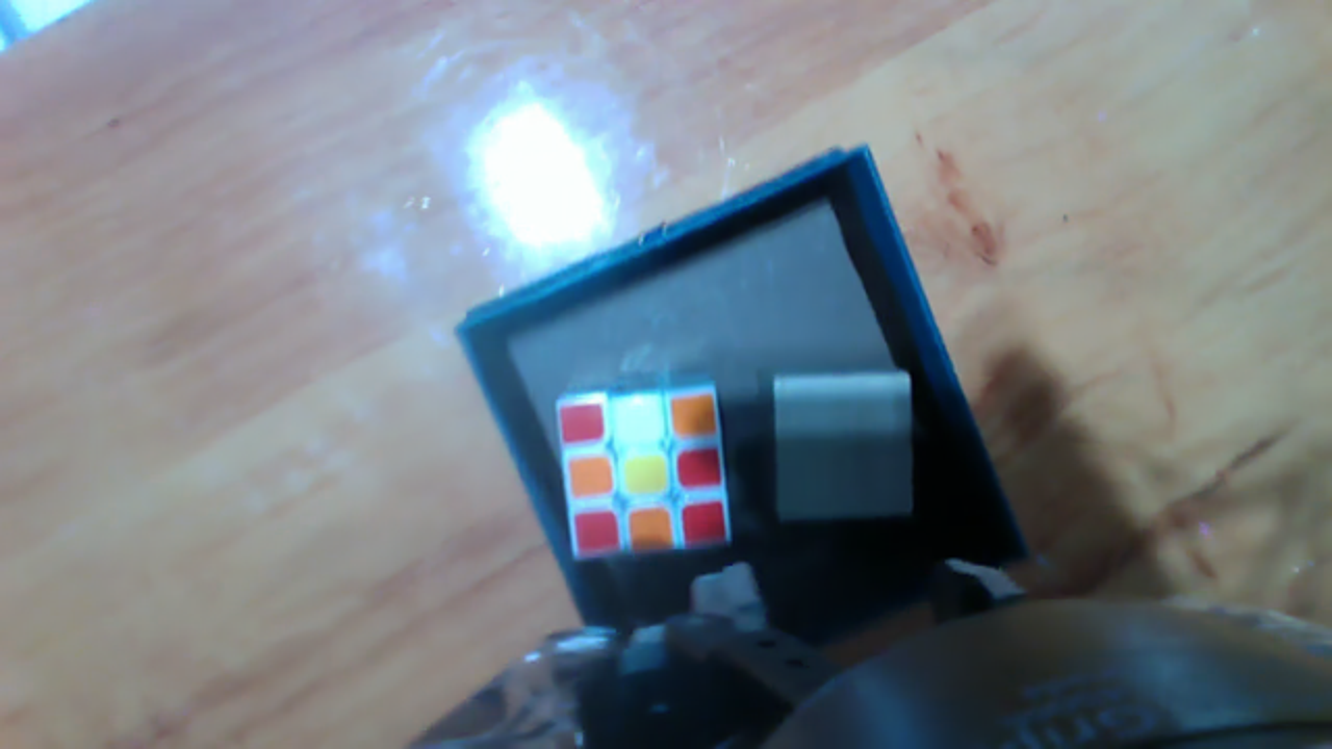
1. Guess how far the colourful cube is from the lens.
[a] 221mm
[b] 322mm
b
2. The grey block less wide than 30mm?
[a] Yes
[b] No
b
